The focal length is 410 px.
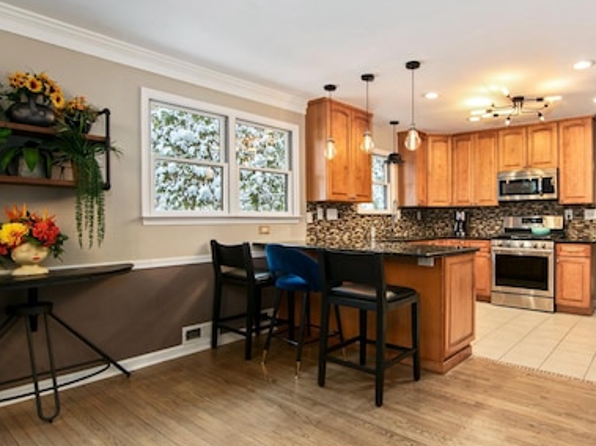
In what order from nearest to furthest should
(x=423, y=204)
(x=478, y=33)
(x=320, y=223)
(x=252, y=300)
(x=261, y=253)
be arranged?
1. (x=478, y=33)
2. (x=252, y=300)
3. (x=261, y=253)
4. (x=320, y=223)
5. (x=423, y=204)

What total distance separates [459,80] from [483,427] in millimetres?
2993

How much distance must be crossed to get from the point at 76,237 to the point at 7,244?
0.50m

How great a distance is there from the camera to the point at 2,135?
2.59 metres

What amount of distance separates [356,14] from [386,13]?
0.19m

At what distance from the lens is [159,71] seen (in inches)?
139

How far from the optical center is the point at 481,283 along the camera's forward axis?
546cm

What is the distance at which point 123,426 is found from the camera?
7.97ft

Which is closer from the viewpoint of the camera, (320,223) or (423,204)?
(320,223)

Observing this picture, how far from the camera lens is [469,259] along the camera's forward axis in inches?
127

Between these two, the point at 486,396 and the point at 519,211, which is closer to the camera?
the point at 486,396

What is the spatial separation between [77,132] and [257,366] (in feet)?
6.87

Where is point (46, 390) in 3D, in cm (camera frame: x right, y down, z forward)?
(-162, 110, 291)

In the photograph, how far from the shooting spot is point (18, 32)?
288cm

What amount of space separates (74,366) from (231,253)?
1.31 m

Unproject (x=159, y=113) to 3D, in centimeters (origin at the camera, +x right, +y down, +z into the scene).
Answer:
(-113, -91, 360)

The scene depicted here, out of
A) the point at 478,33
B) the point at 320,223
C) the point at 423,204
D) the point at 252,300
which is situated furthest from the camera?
the point at 423,204

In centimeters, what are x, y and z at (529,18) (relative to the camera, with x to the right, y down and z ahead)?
(153, -135, 256)

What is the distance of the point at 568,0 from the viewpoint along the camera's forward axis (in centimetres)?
234

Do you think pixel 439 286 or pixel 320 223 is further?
pixel 320 223

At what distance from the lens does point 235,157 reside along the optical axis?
4020mm

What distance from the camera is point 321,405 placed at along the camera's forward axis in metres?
2.54

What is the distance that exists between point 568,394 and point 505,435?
0.78 m
